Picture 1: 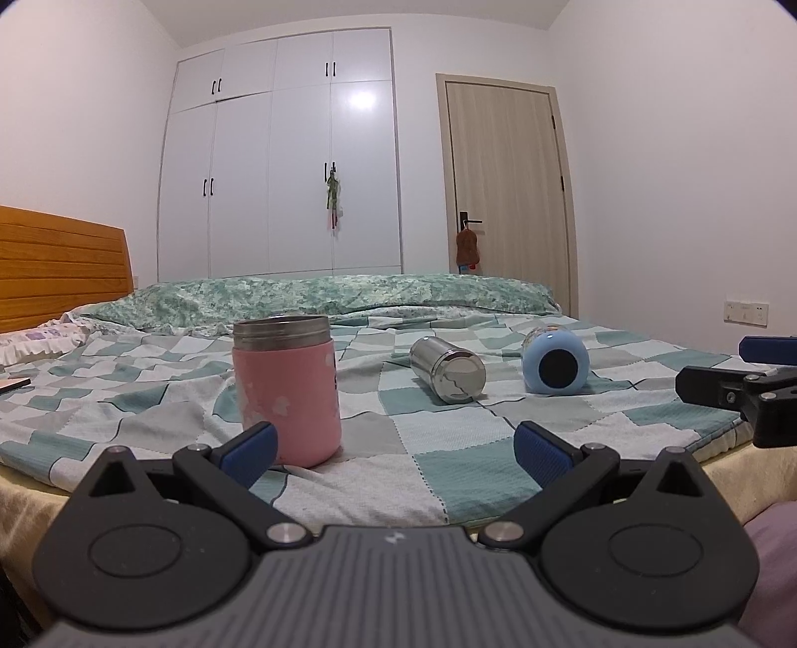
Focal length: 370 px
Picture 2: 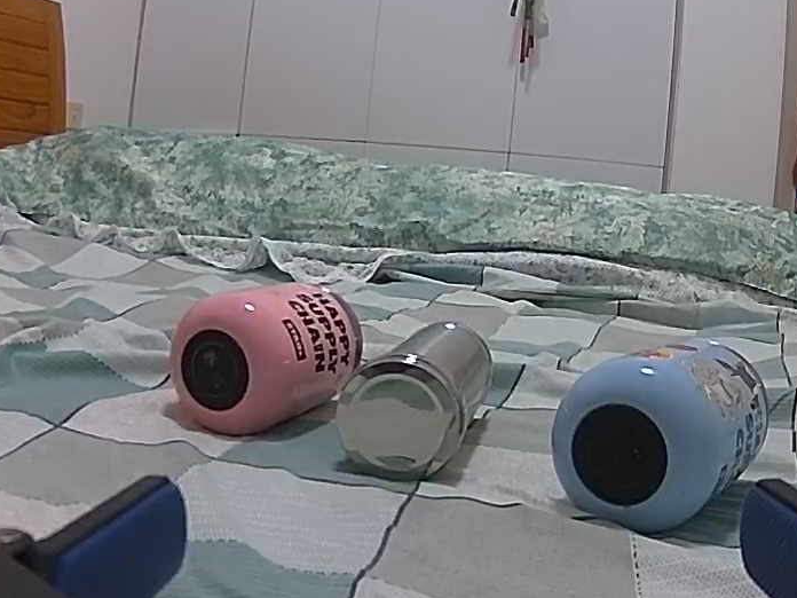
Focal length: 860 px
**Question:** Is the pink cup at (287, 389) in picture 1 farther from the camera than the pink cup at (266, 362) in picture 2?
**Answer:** No

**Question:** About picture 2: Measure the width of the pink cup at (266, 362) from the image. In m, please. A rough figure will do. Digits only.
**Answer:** 0.08

